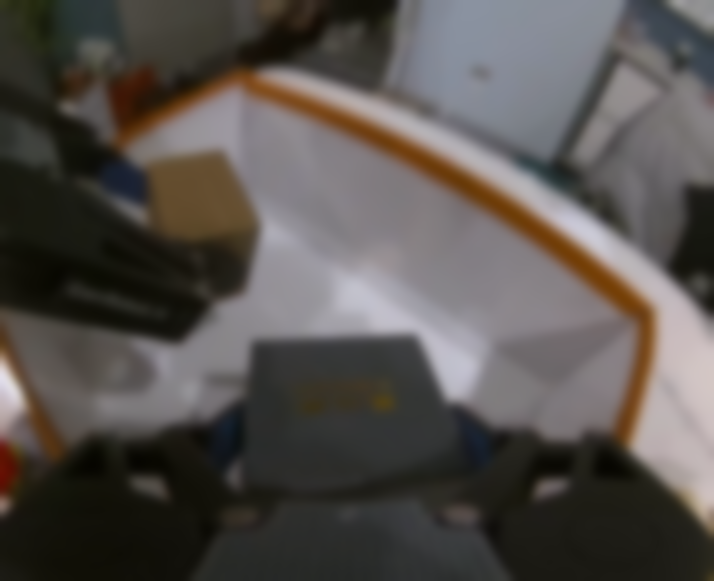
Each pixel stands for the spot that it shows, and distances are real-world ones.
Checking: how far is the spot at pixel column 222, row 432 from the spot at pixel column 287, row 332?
Approximately 0.134 meters

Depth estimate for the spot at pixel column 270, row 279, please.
Approximately 0.260 meters

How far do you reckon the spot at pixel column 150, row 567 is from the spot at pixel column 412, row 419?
Approximately 0.081 meters

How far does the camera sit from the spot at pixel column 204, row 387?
Approximately 0.211 meters

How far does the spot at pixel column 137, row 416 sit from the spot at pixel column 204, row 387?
Approximately 0.050 meters

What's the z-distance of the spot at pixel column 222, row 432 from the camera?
Approximately 0.101 meters

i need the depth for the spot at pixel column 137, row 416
Approximately 0.197 meters

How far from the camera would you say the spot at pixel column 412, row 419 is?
Approximately 0.103 meters

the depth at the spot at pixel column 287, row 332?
Approximately 0.235 meters

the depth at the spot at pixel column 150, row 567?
Approximately 0.037 meters

